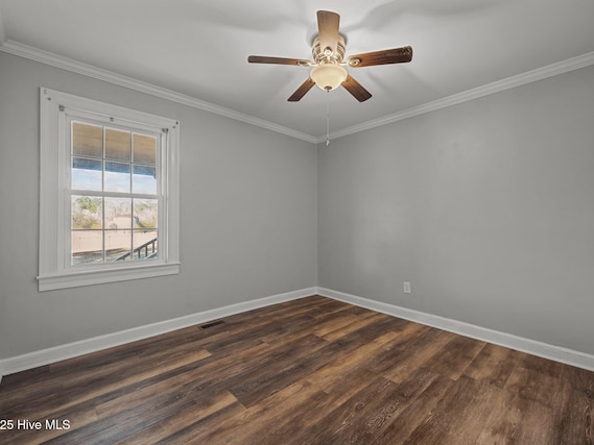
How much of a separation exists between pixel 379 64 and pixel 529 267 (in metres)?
2.26

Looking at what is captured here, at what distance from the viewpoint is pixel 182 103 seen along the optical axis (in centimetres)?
323

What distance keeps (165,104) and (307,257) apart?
278 centimetres

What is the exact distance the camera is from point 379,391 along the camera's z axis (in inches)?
78.0

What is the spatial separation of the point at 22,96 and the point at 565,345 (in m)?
4.94

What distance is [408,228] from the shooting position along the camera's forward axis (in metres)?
3.44

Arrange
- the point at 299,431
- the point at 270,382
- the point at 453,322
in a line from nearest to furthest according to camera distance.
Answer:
the point at 299,431
the point at 270,382
the point at 453,322

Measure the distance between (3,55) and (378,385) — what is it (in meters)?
3.81

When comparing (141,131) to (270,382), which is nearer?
(270,382)

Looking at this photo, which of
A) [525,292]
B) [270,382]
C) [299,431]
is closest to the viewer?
[299,431]

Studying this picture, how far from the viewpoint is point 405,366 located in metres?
2.31

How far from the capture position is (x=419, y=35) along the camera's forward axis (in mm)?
2080

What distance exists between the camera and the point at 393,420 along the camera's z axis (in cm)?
170

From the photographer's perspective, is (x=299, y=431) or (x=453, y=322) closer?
(x=299, y=431)

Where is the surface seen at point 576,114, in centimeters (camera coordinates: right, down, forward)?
(235, -91, 229)

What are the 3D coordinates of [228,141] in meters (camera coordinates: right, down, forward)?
(-0.85, -1.02, 3.61)

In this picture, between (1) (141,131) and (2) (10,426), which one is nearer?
(2) (10,426)

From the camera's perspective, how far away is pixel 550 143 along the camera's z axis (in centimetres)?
241

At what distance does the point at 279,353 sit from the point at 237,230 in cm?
168

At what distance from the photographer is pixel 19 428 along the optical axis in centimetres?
170

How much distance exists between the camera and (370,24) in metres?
1.98

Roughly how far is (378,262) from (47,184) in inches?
139

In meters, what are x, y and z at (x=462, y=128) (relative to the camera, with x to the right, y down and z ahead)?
(1.78, -1.00, 2.98)
